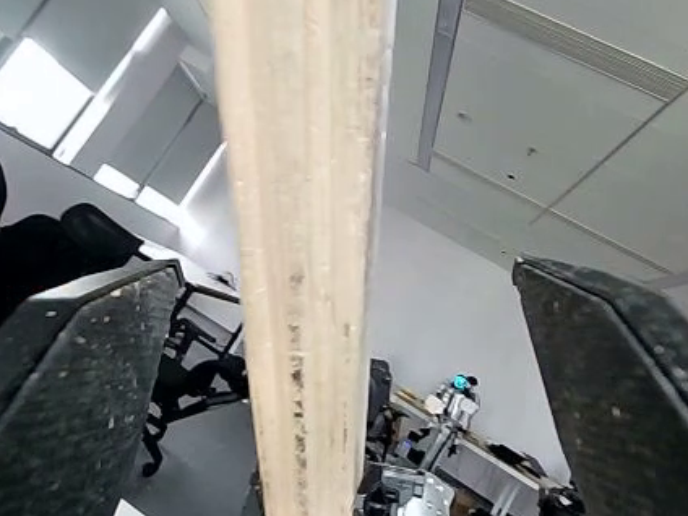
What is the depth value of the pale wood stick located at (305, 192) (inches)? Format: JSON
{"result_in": 3.5}
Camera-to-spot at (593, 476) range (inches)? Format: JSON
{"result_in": 2.9}
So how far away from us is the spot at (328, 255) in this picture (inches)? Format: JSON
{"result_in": 3.8}
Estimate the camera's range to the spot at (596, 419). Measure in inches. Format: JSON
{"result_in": 2.8}
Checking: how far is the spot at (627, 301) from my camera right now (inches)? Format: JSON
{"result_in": 2.7}
